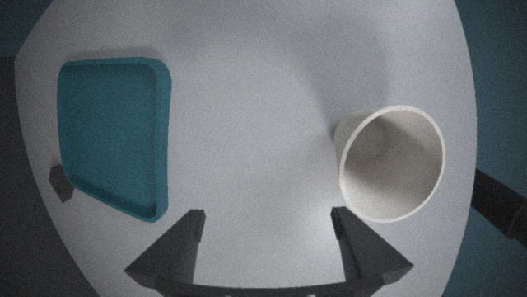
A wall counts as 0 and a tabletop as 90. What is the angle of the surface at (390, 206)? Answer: About 8 degrees.
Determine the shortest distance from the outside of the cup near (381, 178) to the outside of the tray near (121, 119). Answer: About 19.3 centimeters.
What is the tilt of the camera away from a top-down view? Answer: About 17 degrees.
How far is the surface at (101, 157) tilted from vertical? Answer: About 90 degrees.
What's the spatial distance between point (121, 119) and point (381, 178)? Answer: About 33.3 centimeters.
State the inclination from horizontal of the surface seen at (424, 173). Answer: About 82 degrees.
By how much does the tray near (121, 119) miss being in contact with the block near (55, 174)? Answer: About 2.4 centimeters.
